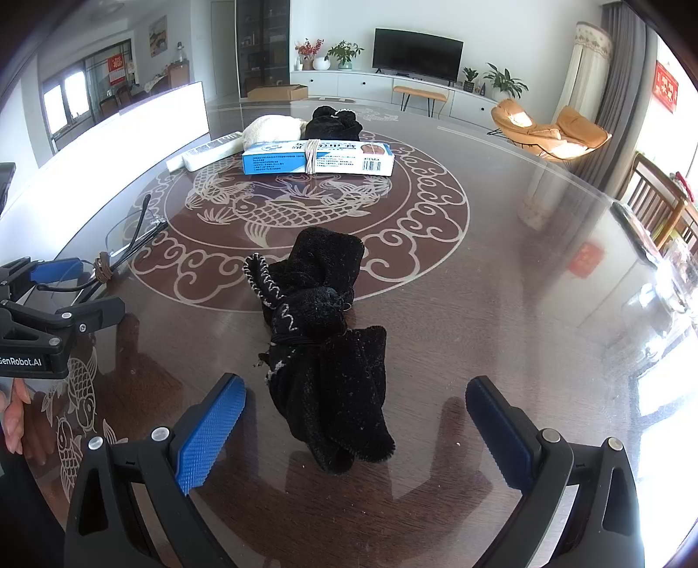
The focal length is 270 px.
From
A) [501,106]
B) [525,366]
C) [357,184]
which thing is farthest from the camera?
[501,106]

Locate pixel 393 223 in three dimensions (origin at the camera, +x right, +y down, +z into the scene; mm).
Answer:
(30, -58, 195)

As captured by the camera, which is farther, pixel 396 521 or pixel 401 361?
pixel 401 361

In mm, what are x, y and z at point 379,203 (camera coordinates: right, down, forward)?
(21, -79, 210)

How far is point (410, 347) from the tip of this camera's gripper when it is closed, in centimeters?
3.1

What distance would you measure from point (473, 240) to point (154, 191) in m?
0.33

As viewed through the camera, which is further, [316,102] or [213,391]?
[316,102]

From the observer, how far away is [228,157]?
27.0cm

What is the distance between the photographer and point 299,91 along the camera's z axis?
2.15 m

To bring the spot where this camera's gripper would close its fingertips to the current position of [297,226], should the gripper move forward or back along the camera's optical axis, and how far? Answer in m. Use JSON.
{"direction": "forward", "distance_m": 0.057}

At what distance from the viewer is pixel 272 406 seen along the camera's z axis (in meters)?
0.11

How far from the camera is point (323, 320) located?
0.10 m

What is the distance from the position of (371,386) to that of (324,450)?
2.6 cm

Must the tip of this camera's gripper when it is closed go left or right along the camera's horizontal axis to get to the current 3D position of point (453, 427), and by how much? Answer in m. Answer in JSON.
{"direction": "right", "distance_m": 0.045}

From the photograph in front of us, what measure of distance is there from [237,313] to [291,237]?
0.223 ft

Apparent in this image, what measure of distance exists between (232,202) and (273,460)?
0.20 m

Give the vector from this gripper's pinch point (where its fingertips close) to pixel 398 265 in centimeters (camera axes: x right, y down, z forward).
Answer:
(2.8, -5.8, 3.9)

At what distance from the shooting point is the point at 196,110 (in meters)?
0.30

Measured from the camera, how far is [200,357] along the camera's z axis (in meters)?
0.12

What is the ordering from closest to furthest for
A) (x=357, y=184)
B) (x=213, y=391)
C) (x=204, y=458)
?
(x=204, y=458) < (x=213, y=391) < (x=357, y=184)

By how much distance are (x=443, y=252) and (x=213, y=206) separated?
0.19 metres

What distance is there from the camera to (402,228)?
192 mm

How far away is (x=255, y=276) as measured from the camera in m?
0.12

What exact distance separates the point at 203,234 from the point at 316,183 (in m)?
0.11

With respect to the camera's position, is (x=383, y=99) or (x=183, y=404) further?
(x=383, y=99)

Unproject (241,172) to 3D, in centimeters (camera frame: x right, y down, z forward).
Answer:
(-11.7, -13.4, 24.2)

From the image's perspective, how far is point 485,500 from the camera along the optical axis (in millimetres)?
86
